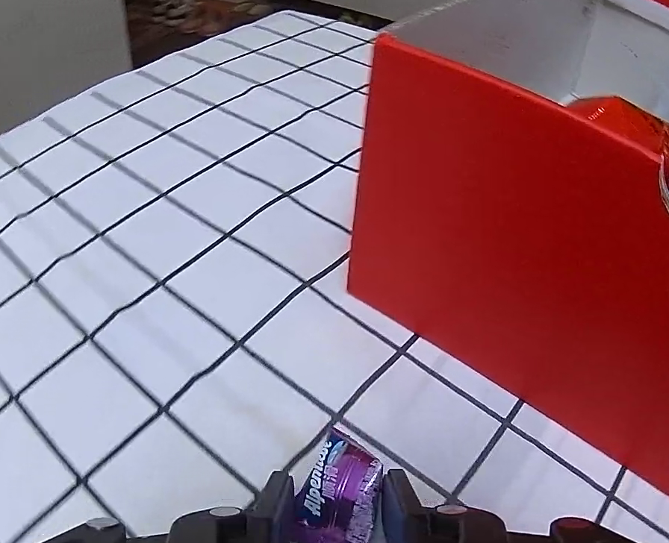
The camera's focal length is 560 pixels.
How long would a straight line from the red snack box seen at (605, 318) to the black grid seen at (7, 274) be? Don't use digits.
Nine inches.
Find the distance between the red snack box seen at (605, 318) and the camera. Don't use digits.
Six inches.
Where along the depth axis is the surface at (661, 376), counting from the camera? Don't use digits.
Six inches.
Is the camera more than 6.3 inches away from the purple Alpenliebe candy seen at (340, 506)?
No.
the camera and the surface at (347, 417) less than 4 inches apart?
No.
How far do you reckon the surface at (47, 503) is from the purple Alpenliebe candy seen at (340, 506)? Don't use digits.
Four inches.
